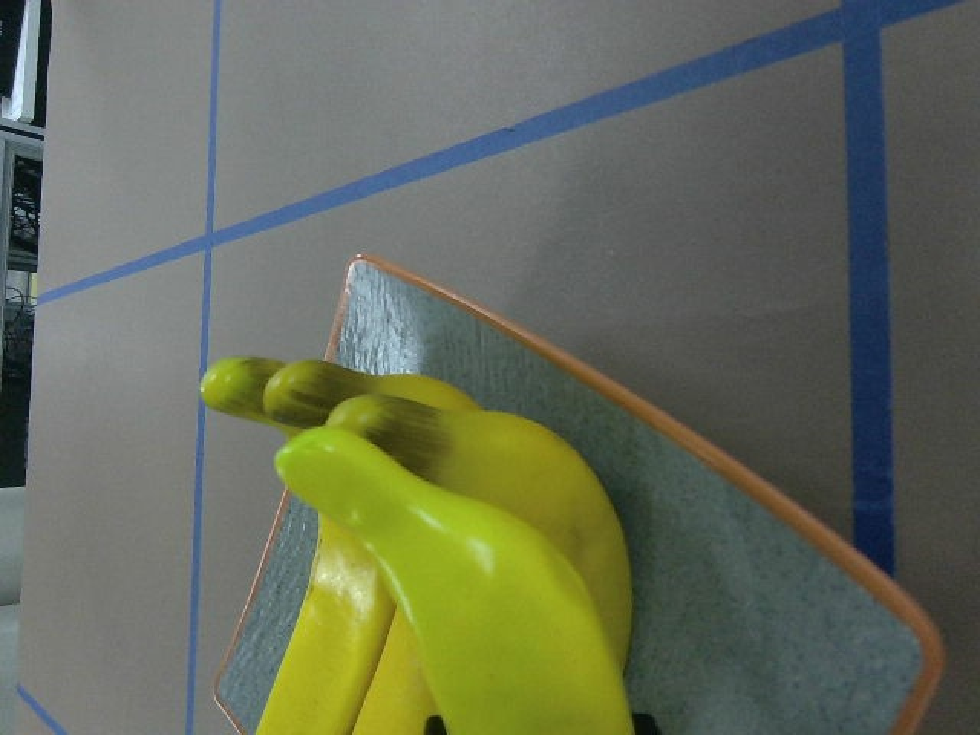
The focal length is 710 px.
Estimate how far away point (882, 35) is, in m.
0.196
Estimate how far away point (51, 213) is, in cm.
73.8
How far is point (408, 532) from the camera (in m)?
0.134
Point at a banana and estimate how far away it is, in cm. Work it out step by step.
Position in the image: (518, 662)
Edge pixels: (409, 621), (540, 534)
Span in the image = √((540 − 409)² + (621 − 534)²) = 157 px
Real span ≈ 2.9 cm
Depth = focal length × real span ÷ span in the image = 710 × 2.9 ÷ 157 = 13.1 cm
